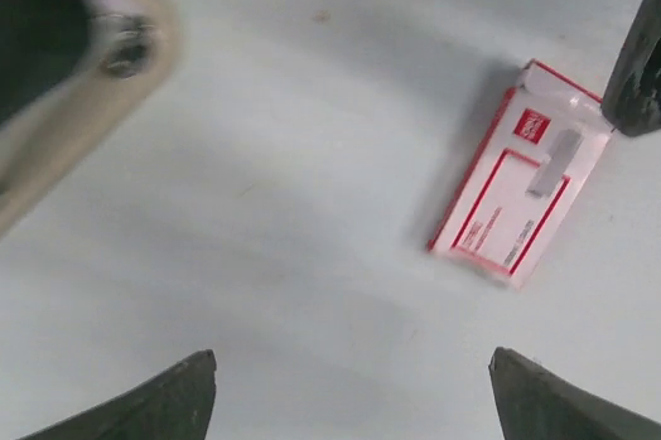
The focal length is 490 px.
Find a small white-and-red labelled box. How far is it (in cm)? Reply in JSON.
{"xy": [543, 146], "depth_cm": 16.8}
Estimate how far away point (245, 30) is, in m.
0.172
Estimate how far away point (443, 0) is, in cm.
16.3
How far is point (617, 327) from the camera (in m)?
0.198
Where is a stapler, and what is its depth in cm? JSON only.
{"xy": [57, 54], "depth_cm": 13.8}
